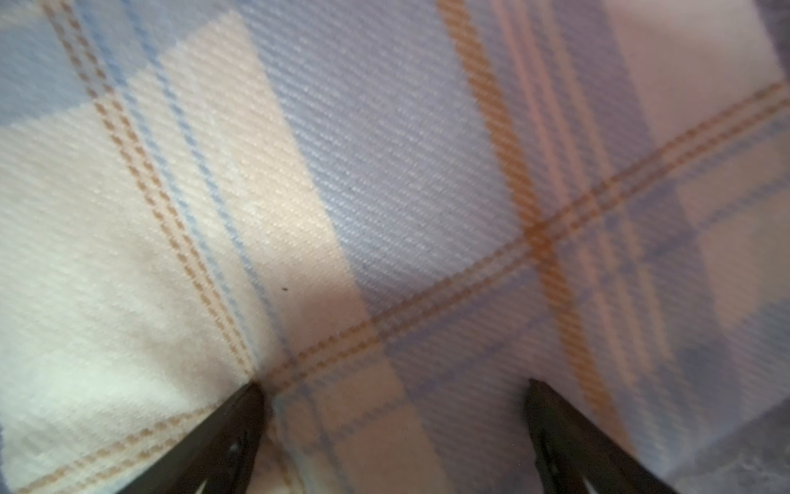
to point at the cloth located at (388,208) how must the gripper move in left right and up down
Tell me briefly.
Move 2 mm left and 54 mm up to align with the cloth located at (388,208).

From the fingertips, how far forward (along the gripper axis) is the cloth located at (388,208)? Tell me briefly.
The cloth located at (388,208): 29 mm.

